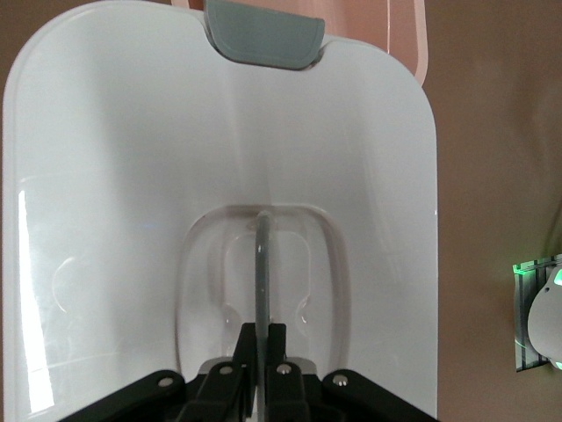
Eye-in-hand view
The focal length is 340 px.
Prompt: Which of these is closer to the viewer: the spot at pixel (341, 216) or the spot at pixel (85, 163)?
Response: In the depth comparison of the spot at pixel (341, 216) and the spot at pixel (85, 163), the closer one is the spot at pixel (85, 163).

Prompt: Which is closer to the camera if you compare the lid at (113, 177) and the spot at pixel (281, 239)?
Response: In the depth comparison of the lid at (113, 177) and the spot at pixel (281, 239), the closer one is the lid at (113, 177).

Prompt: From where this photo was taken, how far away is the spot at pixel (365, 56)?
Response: The camera sees the spot at pixel (365, 56) at a depth of 19.2 cm.

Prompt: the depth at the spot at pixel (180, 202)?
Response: The spot at pixel (180, 202) is at a depth of 17.5 cm.

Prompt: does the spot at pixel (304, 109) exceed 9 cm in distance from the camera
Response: yes

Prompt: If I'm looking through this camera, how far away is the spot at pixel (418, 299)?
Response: Seen from the camera, the spot at pixel (418, 299) lies at a depth of 20.1 cm.

